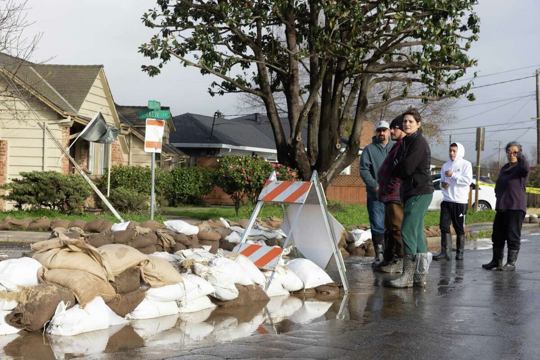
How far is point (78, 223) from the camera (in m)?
10.562
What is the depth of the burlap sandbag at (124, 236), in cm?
806.2
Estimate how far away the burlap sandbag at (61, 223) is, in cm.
1111.7
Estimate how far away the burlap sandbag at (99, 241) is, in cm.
760.9
